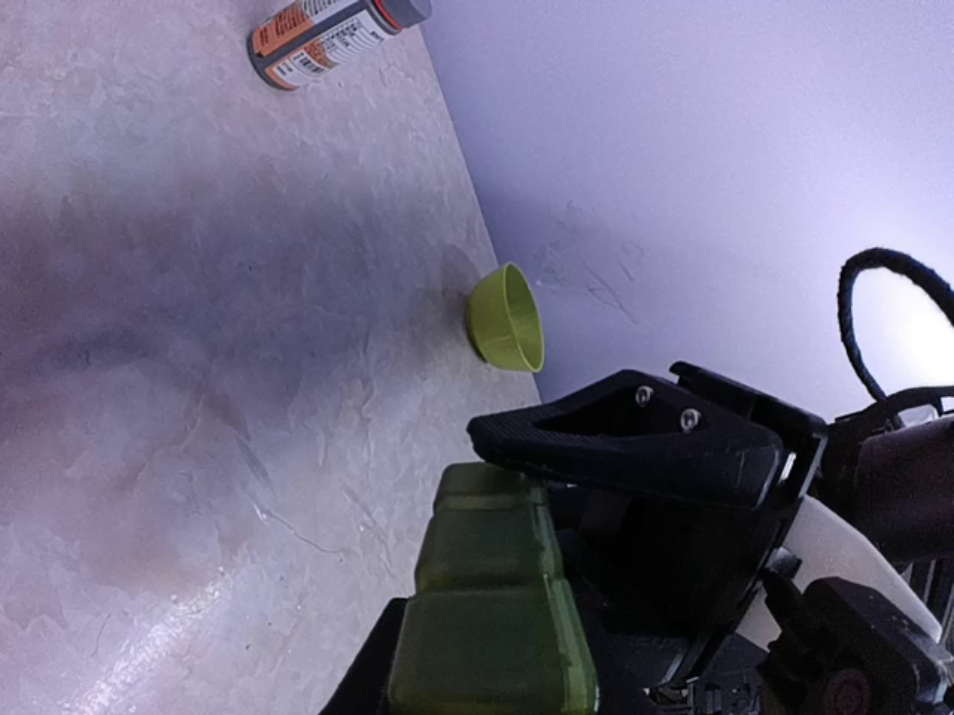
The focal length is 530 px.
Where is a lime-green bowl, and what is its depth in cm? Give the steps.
Position in the image: (504, 328)
Endpoints: (488, 276), (519, 369)
Span in the image = √((519 − 488)² + (369 − 276)²) = 98 px
Physical span ≈ 9.4 cm
Distance = focal length × physical span ÷ span in the image = 530 × 9.4 ÷ 98 = 50.8 cm
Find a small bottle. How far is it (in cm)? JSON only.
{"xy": [313, 36], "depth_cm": 25.9}
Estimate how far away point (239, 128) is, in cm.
25.7
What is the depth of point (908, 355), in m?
0.606
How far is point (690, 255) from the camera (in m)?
0.667
